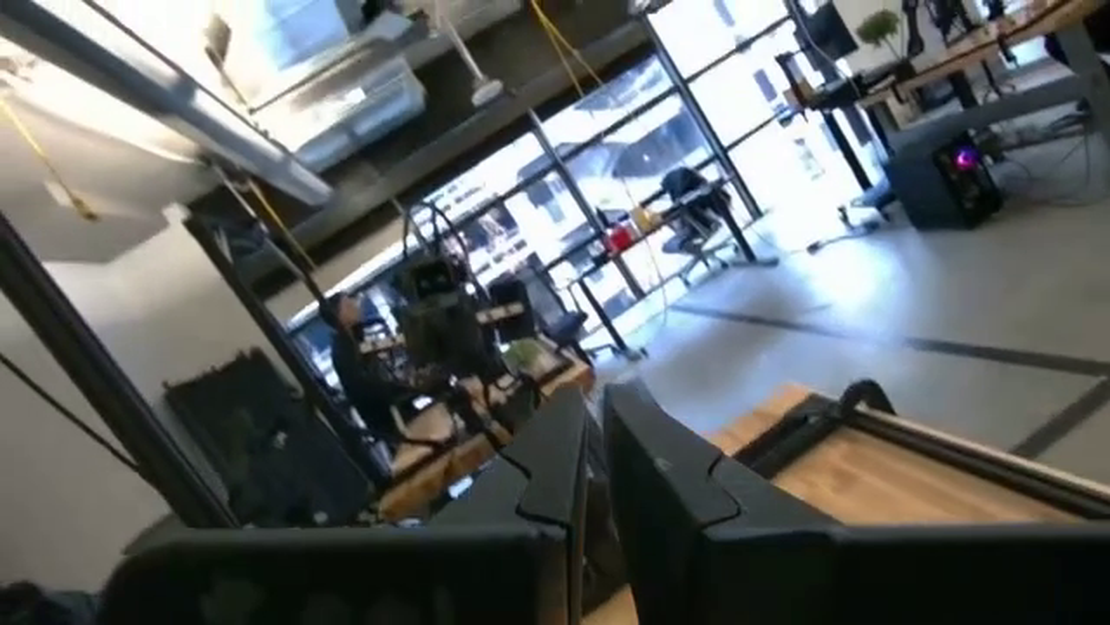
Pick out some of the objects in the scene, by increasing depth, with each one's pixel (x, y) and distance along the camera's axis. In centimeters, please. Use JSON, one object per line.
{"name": "black metal frame", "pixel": [42, 304], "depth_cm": 58.6}
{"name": "wooden desk", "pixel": [854, 476], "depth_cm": 66.5}
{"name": "black metal frame", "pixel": [810, 422], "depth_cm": 77.7}
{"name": "wooden desk", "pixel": [408, 497], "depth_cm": 164.0}
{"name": "black computer tower", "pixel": [947, 184], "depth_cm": 298.7}
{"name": "green potted plant", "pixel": [881, 26], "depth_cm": 313.4}
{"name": "black computer monitor", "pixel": [824, 30], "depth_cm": 352.5}
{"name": "yellow object", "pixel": [642, 217], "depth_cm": 450.4}
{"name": "red object", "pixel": [620, 238], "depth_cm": 450.8}
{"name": "black office chair", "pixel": [694, 230], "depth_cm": 472.4}

